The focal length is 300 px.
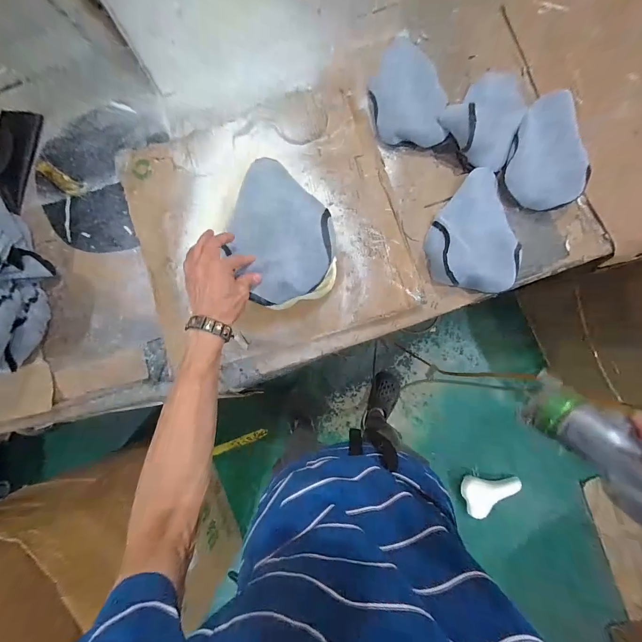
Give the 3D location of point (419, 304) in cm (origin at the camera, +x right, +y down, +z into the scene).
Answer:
(21.1, -3.6, 63.7)

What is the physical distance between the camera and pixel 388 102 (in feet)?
2.246

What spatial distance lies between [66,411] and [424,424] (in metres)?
1.310

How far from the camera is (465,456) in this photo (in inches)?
50.92

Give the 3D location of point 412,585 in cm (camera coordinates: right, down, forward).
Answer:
(8.9, 25.9, 29.0)

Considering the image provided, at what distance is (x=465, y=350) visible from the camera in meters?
1.369

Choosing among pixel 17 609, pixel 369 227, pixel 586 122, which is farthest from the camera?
pixel 17 609

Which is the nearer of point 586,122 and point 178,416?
point 178,416

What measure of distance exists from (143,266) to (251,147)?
0.380m

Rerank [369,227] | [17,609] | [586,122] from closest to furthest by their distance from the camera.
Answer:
[369,227], [586,122], [17,609]

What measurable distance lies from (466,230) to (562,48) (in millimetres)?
654

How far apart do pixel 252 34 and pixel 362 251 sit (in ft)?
1.915

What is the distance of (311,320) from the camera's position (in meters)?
0.673

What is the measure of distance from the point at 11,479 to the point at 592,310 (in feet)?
8.640

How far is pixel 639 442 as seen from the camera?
5.75 inches

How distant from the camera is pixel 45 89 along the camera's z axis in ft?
2.410

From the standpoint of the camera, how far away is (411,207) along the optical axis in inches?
26.75

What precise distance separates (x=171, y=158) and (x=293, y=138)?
298 mm

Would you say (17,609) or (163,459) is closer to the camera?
(163,459)

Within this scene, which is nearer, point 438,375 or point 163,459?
point 163,459

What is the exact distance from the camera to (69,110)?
758 mm

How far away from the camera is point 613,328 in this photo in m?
0.955

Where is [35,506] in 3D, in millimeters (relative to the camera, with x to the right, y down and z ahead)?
(-779, 508, 813)
